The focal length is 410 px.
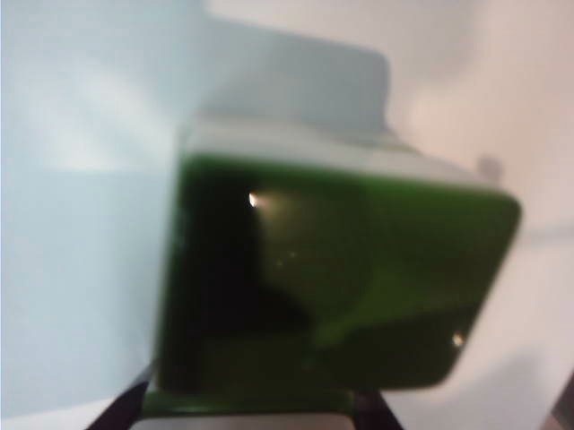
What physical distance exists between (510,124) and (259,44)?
0.060 metres

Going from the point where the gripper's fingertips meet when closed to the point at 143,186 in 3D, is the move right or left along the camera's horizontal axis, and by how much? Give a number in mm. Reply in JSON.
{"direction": "left", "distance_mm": 22}

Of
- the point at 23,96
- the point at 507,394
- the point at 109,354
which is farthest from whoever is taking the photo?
the point at 507,394

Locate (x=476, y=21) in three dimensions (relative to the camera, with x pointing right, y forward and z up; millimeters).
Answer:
(37, 83, 40)

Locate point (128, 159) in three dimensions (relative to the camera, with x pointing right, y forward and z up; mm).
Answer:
(-33, 81, 11)

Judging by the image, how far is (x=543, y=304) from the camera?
12.3 cm

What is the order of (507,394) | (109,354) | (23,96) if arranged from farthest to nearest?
(507,394) → (109,354) → (23,96)

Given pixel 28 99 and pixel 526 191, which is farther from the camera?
pixel 526 191

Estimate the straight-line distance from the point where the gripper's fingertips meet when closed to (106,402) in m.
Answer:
0.042

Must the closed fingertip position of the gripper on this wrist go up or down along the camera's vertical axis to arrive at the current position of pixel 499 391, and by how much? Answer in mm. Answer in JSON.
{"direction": "down", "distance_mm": 21}

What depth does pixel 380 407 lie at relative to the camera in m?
0.082

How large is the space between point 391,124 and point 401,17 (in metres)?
0.021

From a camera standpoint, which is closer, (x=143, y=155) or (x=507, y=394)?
(x=143, y=155)

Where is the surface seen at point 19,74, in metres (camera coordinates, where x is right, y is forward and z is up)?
(-0.048, 0.071, 0.025)

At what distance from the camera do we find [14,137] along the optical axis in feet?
0.246

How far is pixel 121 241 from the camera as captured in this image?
0.287 feet

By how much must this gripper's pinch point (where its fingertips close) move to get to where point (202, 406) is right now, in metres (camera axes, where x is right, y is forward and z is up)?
(-0.008, -0.020, 0.003)

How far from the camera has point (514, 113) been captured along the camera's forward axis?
9.4cm

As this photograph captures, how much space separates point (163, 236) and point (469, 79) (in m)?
0.074

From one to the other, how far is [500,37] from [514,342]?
91 millimetres

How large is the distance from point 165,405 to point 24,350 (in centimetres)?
4.3

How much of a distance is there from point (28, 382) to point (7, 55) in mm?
75

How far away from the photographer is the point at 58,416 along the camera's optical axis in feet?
0.341

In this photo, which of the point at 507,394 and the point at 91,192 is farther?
the point at 507,394

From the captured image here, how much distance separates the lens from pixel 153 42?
0.073m

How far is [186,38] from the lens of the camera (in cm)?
7.4

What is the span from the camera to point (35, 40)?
69mm
